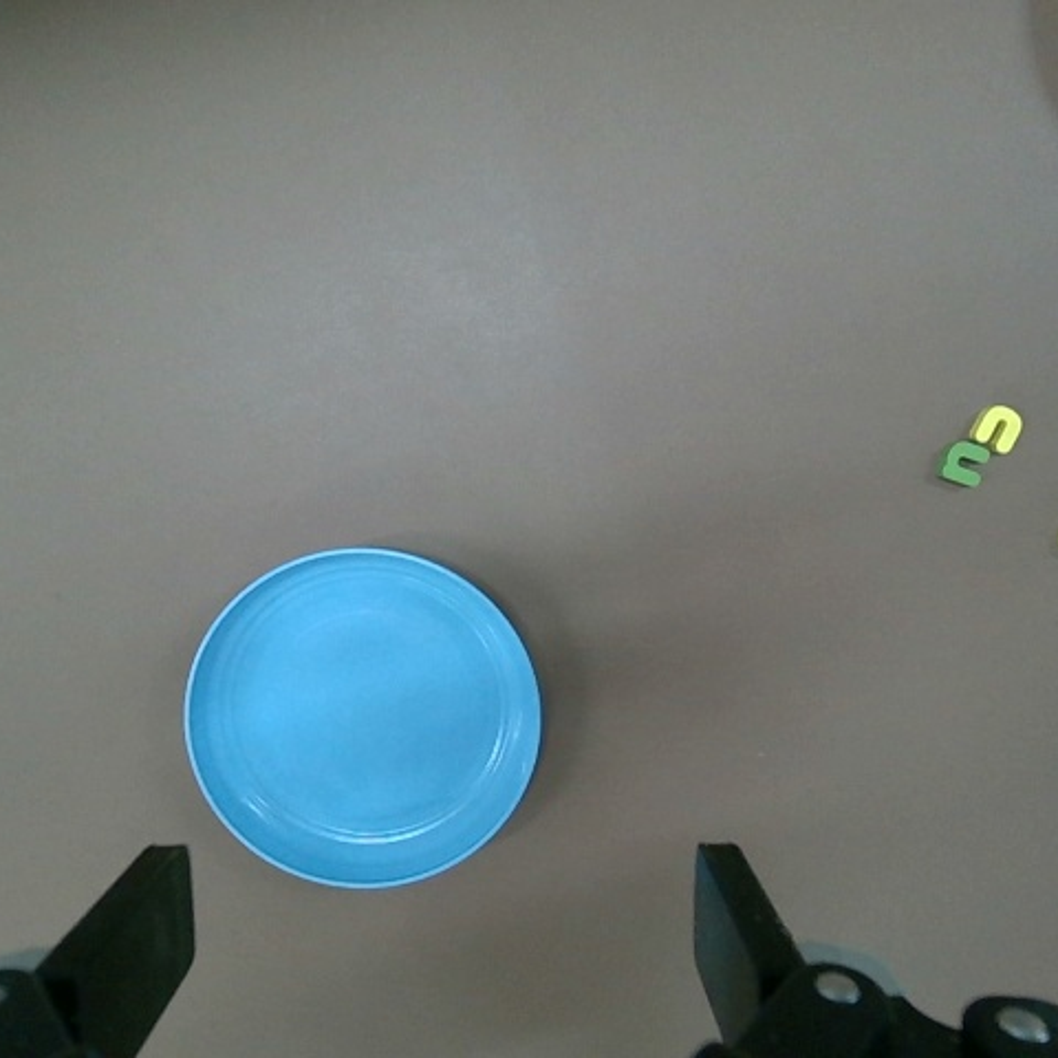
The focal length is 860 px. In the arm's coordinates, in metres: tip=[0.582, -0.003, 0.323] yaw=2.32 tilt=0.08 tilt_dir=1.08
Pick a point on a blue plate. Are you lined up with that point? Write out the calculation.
Blue plate: pixel (364, 717)
Spot straight below the gripper: (468, 556)
Error right in the image ~ -0.063 m
Error up in the image ~ -0.091 m
Image right, in the arm's axes = (cos(yaw), sin(yaw)) = (cos(2.32), sin(2.32)) = (-0.681, 0.732)
Image up, in the arm's axes = (-sin(yaw), cos(yaw)) = (-0.732, -0.681)
Move = error right * image right + error up * image up = -0.063 * (-0.681, 0.732) + (-0.091) * (-0.732, -0.681) = (0.110, 0.016) m
Goal = tip + move = (0.582, -0.003) + (0.110, 0.016) = (0.692, 0.013) m
Length of the move = sqrt(0.110**2 + 0.016**2) = 0.111 m
Lined up (within 0.02 m)? 0.111 >= 0.02, so no
